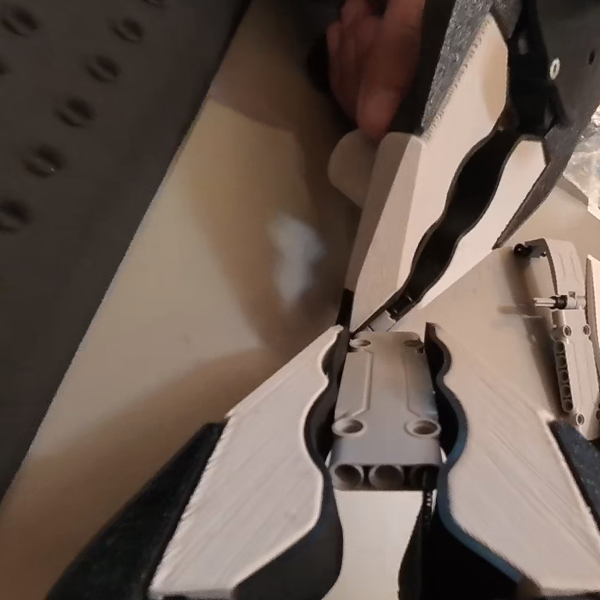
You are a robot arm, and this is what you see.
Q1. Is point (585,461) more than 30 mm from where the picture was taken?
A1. yes

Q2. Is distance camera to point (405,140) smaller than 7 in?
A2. yes

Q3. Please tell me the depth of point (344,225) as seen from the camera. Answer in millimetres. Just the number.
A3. 216

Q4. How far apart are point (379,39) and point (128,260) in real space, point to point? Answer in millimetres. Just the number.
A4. 114

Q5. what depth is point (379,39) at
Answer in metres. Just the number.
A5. 0.161

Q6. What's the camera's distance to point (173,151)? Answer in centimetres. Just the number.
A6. 19.7

